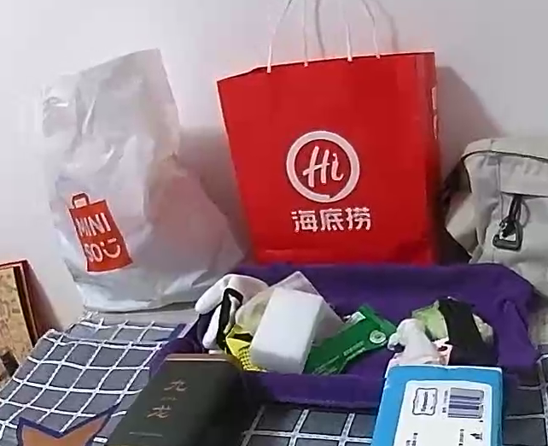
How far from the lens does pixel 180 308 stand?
0.68 metres

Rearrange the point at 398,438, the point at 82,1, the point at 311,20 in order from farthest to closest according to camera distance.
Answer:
the point at 82,1, the point at 311,20, the point at 398,438

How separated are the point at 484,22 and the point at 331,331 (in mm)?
415

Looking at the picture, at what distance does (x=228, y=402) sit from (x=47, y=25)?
2.303ft

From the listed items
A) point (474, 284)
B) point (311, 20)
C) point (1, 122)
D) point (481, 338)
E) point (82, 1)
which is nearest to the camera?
point (481, 338)

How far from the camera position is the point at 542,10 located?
0.55 meters

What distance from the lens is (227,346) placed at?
52.4 cm

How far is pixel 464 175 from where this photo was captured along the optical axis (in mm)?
612

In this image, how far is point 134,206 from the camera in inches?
23.64

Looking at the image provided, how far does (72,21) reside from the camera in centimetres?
76.3

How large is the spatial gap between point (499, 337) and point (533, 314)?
3.46 inches

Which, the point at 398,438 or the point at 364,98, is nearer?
the point at 398,438

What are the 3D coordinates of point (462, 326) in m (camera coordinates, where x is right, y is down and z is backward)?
(0.176, 0.094, -0.463)

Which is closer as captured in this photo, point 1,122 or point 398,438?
point 398,438

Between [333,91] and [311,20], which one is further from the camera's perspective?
[311,20]

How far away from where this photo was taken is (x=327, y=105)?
57.0cm

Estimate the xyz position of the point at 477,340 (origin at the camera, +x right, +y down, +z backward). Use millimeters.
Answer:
(185, 104, -446)

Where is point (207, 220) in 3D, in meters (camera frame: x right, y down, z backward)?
(-0.083, -0.005, -0.665)

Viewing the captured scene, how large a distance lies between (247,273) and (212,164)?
20.2cm

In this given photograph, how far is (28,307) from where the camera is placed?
0.99m

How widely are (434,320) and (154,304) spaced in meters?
0.36

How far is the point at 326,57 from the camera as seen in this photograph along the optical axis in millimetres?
667

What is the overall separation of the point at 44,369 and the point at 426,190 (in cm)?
50.6
